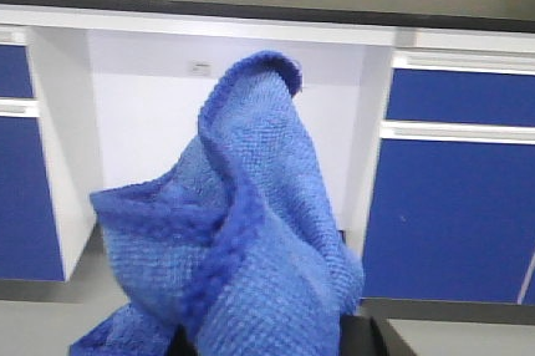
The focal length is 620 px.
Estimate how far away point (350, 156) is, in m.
1.671
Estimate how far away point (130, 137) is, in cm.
165.6
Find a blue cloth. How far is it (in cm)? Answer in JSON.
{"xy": [245, 265], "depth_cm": 9.5}
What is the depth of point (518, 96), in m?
1.197
